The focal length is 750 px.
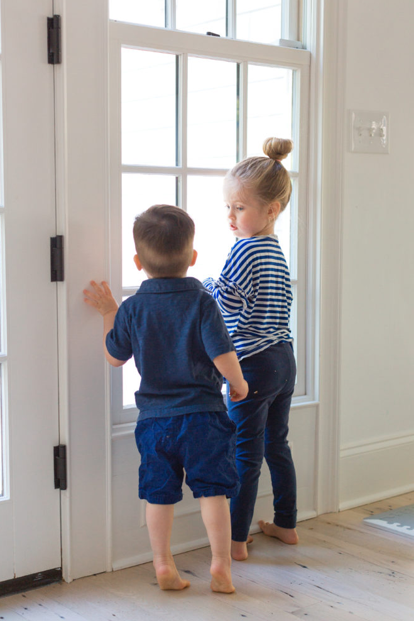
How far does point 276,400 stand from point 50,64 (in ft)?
3.72

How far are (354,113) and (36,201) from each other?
3.91 feet

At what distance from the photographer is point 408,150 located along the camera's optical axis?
2.76 meters

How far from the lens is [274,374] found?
2.16 m

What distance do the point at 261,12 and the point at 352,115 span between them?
0.45 metres

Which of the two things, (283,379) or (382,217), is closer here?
(283,379)

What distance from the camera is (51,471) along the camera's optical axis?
1996mm

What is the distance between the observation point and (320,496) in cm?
257

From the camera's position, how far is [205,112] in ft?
7.37

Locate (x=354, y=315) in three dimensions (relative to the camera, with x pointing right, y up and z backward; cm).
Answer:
(52, -2, -262)

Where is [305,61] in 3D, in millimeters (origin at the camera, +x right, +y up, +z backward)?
(322, 810, -2459)

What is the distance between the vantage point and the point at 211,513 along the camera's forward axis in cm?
192

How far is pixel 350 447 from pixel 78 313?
119cm

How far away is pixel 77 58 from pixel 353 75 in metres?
1.04

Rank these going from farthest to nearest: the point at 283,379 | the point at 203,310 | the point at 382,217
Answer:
the point at 382,217
the point at 283,379
the point at 203,310

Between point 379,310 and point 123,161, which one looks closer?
point 123,161

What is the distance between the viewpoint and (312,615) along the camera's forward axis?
1.83 meters

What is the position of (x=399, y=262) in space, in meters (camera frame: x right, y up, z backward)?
(0.71, 0.18, -2.77)

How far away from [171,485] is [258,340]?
1.61 feet

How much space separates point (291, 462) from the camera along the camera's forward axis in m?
2.31

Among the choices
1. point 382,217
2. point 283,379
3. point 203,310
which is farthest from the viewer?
point 382,217

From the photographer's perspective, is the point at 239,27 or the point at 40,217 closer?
the point at 40,217

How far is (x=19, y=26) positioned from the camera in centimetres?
186
